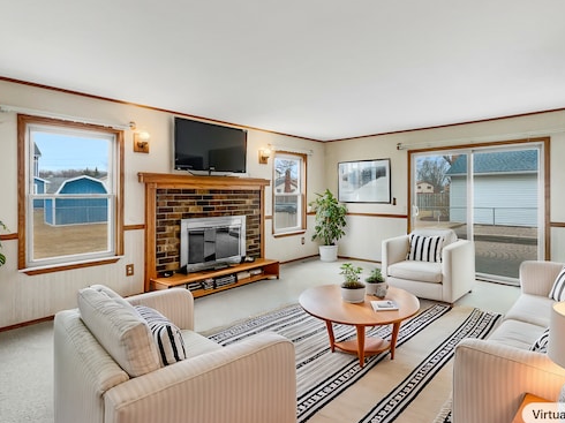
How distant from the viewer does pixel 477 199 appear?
5.11 meters

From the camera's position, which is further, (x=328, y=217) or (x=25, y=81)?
(x=328, y=217)

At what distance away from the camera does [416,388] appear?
2278 millimetres

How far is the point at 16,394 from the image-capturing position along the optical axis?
7.46 feet

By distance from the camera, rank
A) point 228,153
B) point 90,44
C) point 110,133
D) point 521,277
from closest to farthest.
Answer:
point 90,44, point 521,277, point 110,133, point 228,153

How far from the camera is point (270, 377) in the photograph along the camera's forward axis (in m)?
1.42

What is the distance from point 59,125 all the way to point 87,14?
185cm

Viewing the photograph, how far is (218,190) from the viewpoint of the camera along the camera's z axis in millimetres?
4950

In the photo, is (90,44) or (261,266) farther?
(261,266)

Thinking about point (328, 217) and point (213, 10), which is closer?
point (213, 10)

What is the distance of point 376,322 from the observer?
245 centimetres

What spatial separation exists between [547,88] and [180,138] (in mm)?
4067

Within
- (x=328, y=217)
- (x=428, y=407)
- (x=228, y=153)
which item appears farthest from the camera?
(x=328, y=217)

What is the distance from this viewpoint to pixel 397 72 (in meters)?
3.11

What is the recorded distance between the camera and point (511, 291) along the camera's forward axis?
176 inches

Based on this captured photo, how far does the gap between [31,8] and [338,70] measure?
217 centimetres

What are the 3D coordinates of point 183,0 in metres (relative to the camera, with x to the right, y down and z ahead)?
(-0.55, -1.18, 2.03)

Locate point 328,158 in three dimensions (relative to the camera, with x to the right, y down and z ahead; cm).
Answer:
(88, -102, 693)

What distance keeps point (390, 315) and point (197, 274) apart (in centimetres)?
259

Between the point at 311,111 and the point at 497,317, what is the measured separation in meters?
3.06

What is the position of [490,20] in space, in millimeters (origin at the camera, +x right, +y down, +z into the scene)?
(1290, -1186, 2222)

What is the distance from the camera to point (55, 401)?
174 centimetres

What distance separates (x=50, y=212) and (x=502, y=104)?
5100 mm
